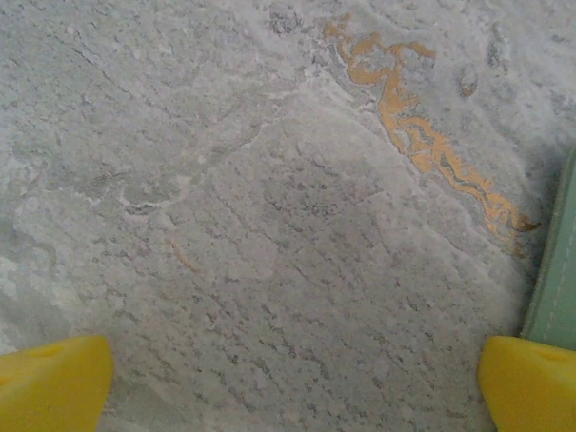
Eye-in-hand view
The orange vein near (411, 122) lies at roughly 0.09 m from the camera.
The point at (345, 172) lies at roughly 0.09 m from the camera.
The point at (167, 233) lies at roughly 0.10 m from the camera.
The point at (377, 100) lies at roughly 0.09 m from the camera.
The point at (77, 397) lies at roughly 0.08 m from the camera.
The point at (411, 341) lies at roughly 0.09 m from the camera.
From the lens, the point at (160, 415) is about 0.10 m away.
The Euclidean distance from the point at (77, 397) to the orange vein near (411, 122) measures 0.10 m.
